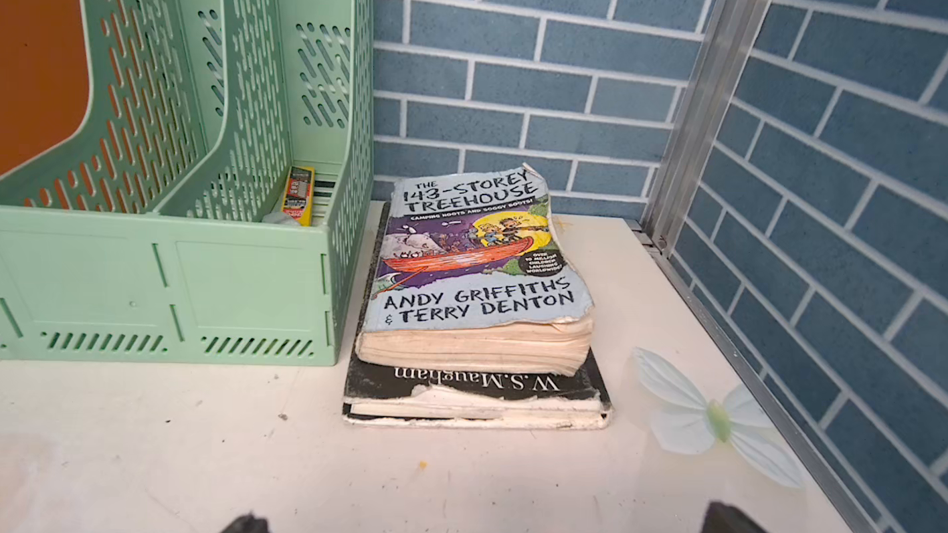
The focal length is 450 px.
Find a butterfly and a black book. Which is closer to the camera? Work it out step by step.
Butterfly: pixel (702, 424), depth ≈ 28.4 cm
Black book: pixel (390, 396), depth ≈ 24.6 cm
Compare the depths: 24.6 < 28.4
Closer: black book
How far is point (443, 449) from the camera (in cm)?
24.8
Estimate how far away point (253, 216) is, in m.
0.363
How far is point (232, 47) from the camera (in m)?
0.298
